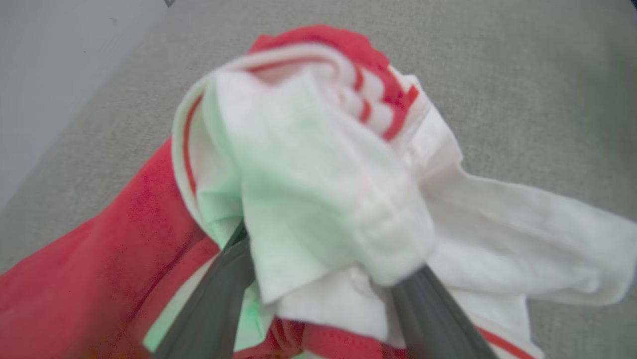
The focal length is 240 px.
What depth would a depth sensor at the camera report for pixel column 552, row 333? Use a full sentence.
The depth at pixel column 552, row 333 is 12.4 cm.
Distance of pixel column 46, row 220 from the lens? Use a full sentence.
The depth of pixel column 46, row 220 is 17.4 cm.
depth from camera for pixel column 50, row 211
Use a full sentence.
Along the camera's viewing axis, pixel column 50, row 211 is 17.4 cm out.
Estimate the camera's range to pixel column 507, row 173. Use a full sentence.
Pixel column 507, row 173 is at a depth of 15.7 cm.
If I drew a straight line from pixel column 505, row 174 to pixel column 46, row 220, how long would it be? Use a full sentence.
The actual distance between pixel column 505, row 174 and pixel column 46, row 220 is close to 32.8 cm.
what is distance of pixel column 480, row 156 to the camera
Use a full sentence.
From the look of it, pixel column 480, row 156 is 16.3 cm from the camera.
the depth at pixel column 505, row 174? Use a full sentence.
Measured from the camera, pixel column 505, row 174 is 15.7 cm away.
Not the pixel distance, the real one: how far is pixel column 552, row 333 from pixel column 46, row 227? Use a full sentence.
The vector from pixel column 552, row 333 to pixel column 46, row 227 has a length of 33.6 cm.
